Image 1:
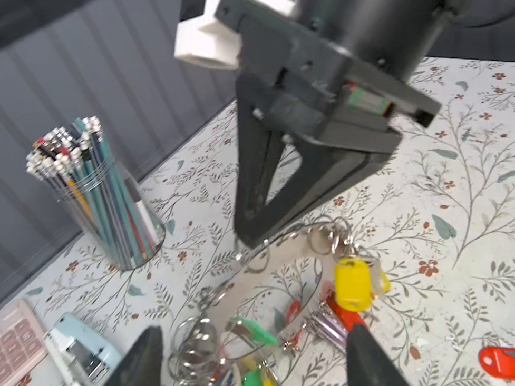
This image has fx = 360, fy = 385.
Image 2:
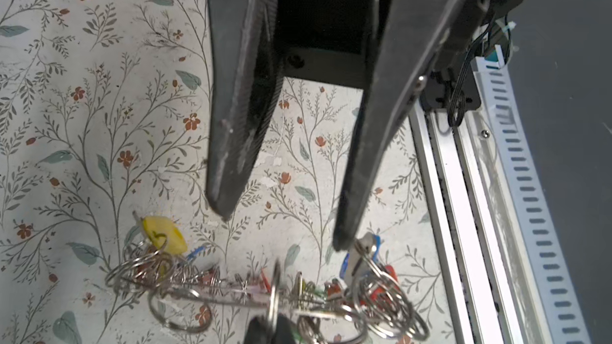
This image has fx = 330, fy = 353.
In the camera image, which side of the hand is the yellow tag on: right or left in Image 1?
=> Right
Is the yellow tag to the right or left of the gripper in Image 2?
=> Left
